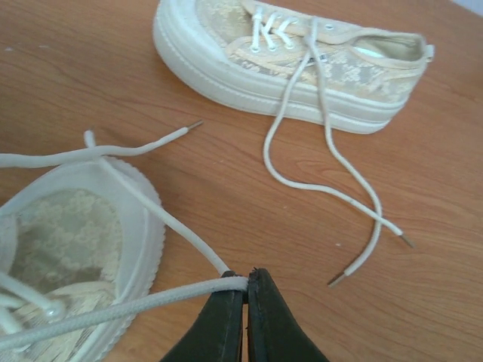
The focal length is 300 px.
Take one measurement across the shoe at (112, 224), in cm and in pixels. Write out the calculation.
Real size ≈ 13.4 cm
Endpoints: (110, 146), (117, 339)
Size in the image = √((117 - 110)² + (339 - 146)²) = 193 px
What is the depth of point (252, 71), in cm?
24.4
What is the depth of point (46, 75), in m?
0.237
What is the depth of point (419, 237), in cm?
28.6
